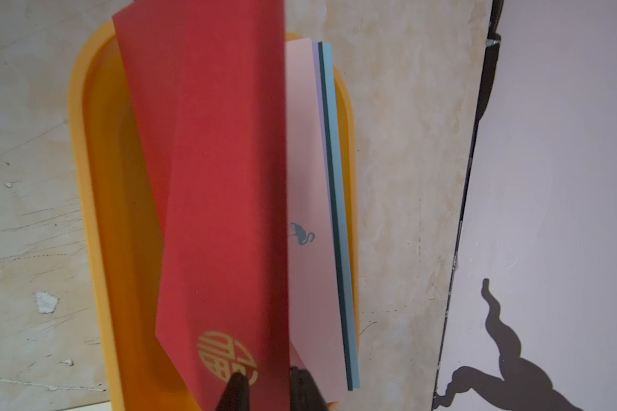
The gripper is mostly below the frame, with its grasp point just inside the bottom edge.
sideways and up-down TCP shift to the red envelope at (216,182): left by 1.6 cm, then up by 6.2 cm
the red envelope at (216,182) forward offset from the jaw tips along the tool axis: 1.5 cm
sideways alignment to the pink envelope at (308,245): right by 2.3 cm
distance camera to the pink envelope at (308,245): 17.6 cm
